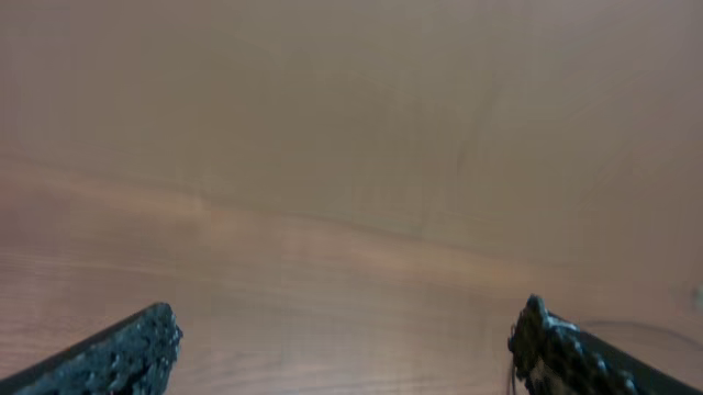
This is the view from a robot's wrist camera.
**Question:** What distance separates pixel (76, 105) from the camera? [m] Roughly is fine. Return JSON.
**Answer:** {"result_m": 0.50}

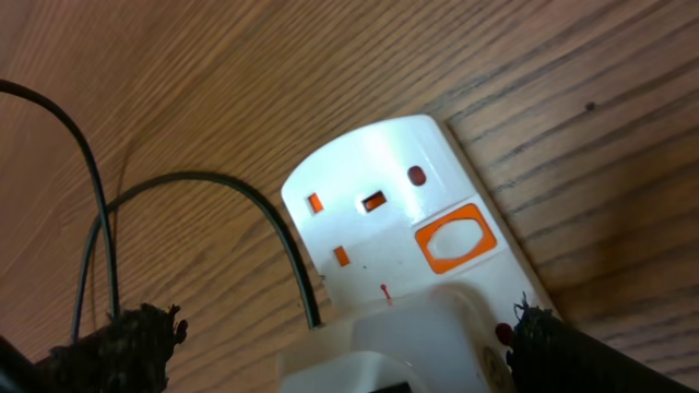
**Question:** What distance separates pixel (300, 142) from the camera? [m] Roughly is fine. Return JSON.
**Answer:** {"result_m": 0.17}

